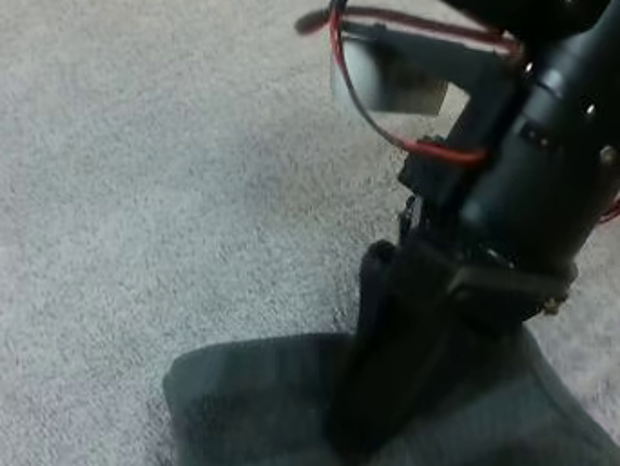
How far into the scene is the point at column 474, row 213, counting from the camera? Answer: 36.3 centimeters
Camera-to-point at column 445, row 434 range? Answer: 43.6 centimeters
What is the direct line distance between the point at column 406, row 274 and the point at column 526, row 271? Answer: 4.0 centimeters
